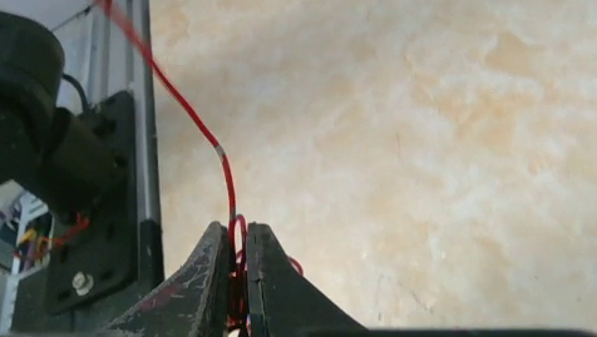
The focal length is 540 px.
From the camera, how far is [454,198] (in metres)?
0.282

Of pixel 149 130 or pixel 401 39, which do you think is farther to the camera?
pixel 149 130

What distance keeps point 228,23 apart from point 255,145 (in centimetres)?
15.7

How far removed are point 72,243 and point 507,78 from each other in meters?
0.303

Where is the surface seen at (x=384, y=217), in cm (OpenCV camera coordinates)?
(4.5, 2.6, 29.3)

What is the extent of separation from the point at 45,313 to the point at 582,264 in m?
0.315

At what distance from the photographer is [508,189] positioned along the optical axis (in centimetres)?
27.2

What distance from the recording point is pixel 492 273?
0.828ft

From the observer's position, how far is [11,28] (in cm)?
31.8

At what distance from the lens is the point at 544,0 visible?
1.088 ft

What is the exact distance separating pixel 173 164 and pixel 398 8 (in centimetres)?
19.7

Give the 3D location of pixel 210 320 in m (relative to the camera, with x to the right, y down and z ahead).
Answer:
(-0.014, 0.023, 0.083)

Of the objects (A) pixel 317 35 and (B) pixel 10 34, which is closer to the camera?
(B) pixel 10 34

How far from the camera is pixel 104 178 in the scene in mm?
387

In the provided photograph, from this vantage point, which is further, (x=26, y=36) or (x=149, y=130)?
(x=149, y=130)

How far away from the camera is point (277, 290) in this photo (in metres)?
0.096

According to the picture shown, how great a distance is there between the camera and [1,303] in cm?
38.1
